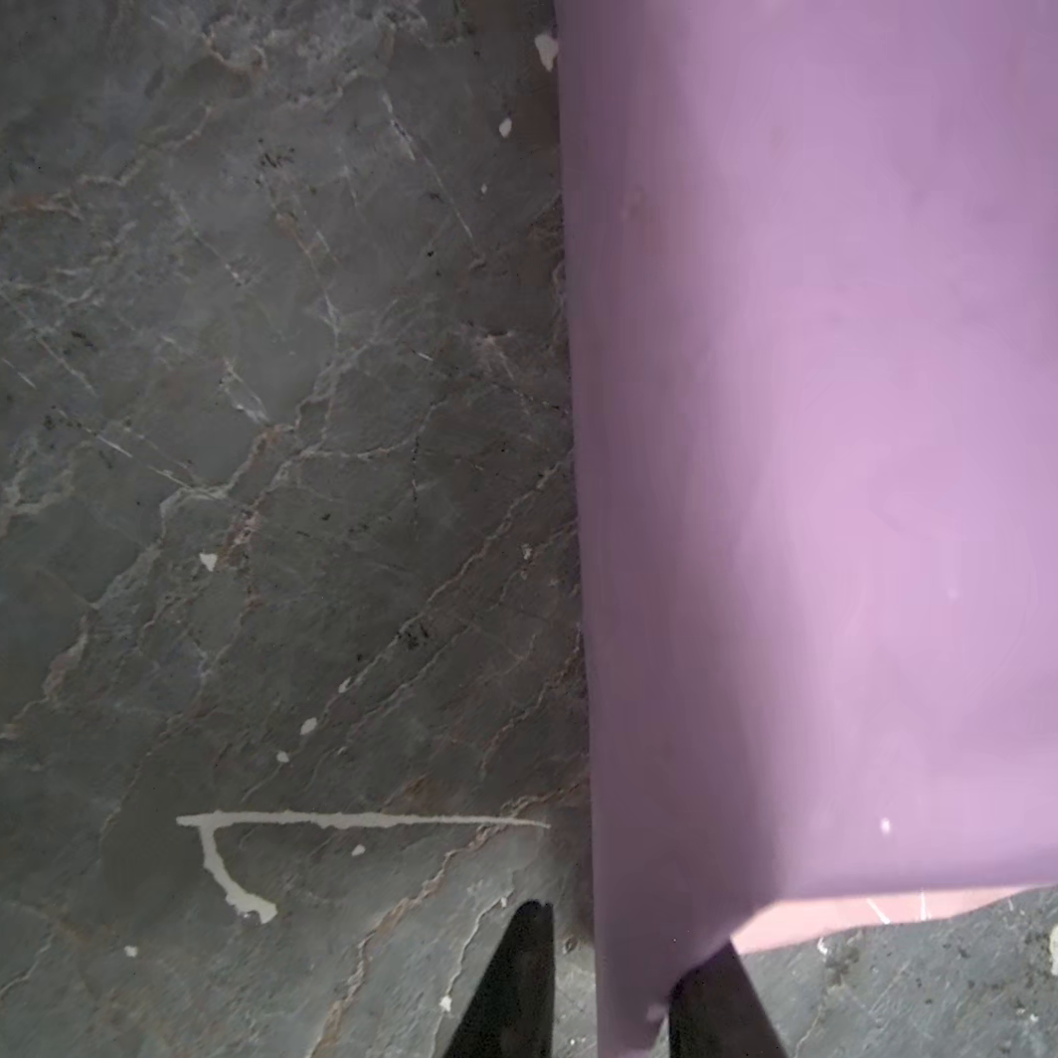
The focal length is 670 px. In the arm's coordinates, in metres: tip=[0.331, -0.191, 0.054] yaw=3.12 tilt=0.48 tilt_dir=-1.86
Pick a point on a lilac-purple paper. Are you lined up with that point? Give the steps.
Lilac-purple paper: pixel (986, 263)
Going straight down, the gripper lands at: (574, 827)
Error right in the image ≈ 0.026 m
Error up in the image ≈ 0.075 m
Image right, in the arm's axes = (cos(yaw), sin(yaw)) = (cos(3.12), sin(3.12)) = (-1.000, 0.022)
Image up, in the arm's axes = (-sin(yaw), cos(yaw)) = (-0.022, -1.000)
Move = error right · image right + error up · image up = 0.026 · (-1.000, 0.022) + 0.075 · (-0.022, -1.000) = (-0.028, -0.074) m
Goal = tip + move = (0.331, -0.191) + (-0.028, -0.074) = (0.303, -0.265) m
Distance to move = √((-0.028)² + (-0.074)²) = 0.079 m
Lined up (within 0.02 m)? 0.079 ≥ 0.02, so no
